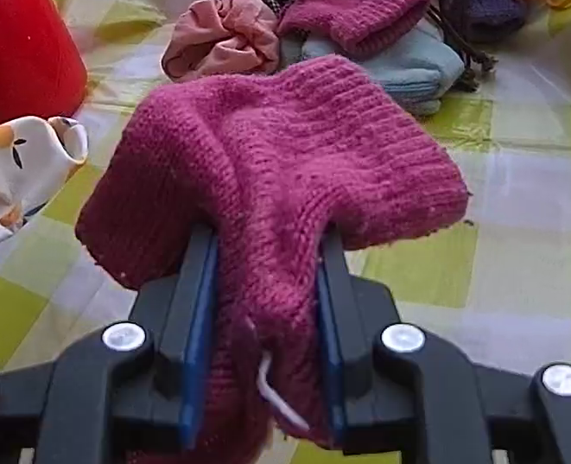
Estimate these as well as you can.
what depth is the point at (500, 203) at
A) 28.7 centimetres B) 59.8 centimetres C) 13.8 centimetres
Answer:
A)
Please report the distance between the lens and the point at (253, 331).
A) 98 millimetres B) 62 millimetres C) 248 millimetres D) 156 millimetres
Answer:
A)
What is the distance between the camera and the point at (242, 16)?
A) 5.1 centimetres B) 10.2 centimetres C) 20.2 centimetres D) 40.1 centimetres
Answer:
D)
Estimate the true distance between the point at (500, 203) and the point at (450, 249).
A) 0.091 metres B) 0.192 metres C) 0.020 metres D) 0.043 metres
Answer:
D)
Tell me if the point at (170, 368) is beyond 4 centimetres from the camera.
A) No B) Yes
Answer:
B)
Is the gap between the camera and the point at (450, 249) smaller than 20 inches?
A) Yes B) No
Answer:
A)
